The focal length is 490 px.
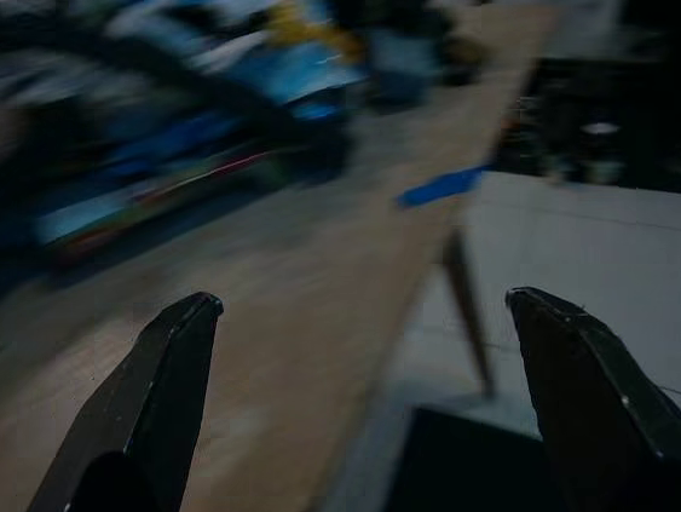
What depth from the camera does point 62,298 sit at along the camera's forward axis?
24.2cm

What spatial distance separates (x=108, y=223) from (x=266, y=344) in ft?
0.405

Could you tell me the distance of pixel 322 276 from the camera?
239 mm

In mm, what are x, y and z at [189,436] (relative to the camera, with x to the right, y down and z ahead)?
(-26, 31, 85)

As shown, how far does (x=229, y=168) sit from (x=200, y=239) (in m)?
0.050

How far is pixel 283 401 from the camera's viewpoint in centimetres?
18.6

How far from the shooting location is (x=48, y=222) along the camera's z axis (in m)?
0.261

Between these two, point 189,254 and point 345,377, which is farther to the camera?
point 189,254

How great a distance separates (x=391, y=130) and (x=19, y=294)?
0.245 meters

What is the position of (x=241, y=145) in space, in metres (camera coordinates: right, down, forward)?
(-0.062, -0.068, 0.305)

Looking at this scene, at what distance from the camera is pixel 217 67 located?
29.3 cm

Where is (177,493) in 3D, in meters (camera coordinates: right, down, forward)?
(-0.026, 0.038, 0.079)

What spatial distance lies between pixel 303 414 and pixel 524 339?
100mm

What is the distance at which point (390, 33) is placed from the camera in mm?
394

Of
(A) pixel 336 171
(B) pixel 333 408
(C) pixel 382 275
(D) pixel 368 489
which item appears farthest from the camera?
(D) pixel 368 489

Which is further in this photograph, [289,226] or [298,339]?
[289,226]

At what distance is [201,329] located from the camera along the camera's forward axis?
9.6 centimetres

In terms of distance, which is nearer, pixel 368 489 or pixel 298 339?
pixel 298 339

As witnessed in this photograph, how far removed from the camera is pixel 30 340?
0.731ft

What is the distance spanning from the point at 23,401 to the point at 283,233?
13.9cm

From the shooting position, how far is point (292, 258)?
25.2 centimetres

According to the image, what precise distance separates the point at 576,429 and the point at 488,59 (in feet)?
1.335

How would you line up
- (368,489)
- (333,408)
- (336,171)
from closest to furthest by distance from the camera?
1. (333,408)
2. (336,171)
3. (368,489)
